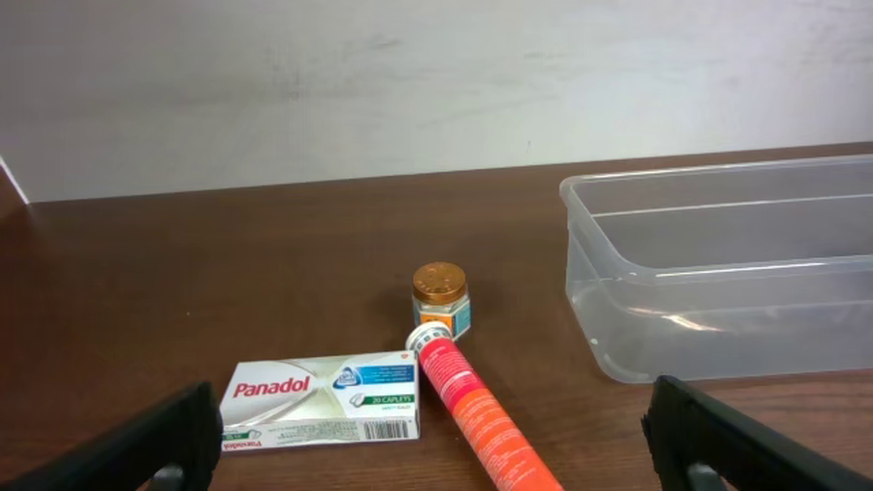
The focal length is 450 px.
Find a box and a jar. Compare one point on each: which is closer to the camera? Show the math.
Box: at (332, 400), depth ~ 26.6 cm
Jar: at (441, 299), depth ~ 31.7 cm
Comparison: 26.6 < 31.7
Closer to the camera: box
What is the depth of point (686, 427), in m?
0.081
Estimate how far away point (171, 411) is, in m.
0.079
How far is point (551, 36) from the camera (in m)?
0.541
